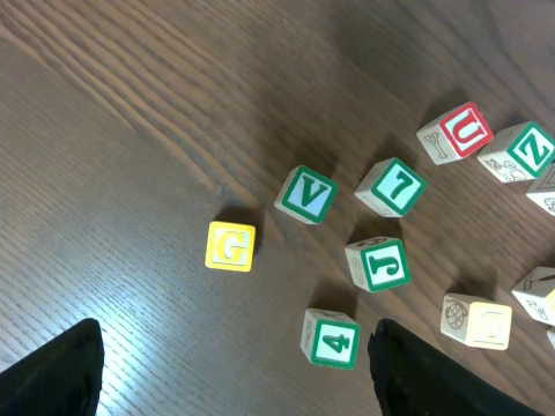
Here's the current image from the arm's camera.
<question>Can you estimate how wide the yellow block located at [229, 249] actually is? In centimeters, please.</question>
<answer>Roughly 2.9 cm</answer>
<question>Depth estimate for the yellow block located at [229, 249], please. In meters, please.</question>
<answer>Roughly 0.245 m</answer>
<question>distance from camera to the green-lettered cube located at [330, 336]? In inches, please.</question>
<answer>Roughly 9.7 in</answer>
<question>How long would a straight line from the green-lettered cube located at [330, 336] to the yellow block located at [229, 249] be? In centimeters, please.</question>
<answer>Roughly 8.9 cm</answer>
